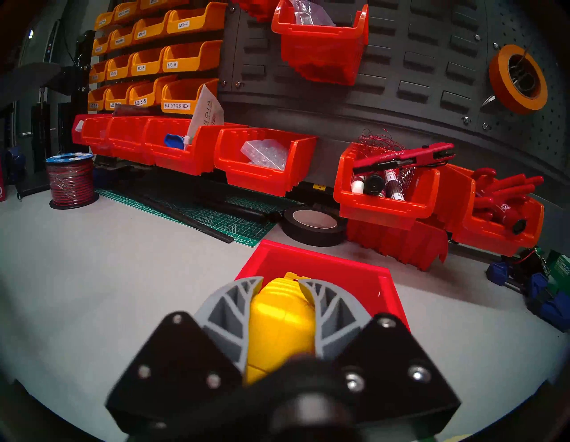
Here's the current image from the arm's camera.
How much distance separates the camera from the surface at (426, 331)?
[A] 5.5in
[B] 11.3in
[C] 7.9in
C
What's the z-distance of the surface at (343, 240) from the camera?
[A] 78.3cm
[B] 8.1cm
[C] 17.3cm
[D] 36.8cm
D
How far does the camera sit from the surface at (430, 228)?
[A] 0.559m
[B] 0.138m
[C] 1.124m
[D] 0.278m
D
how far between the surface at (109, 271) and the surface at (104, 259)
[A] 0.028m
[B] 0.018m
A
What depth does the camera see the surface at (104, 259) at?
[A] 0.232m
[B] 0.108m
A
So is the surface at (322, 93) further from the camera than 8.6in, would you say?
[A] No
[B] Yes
B
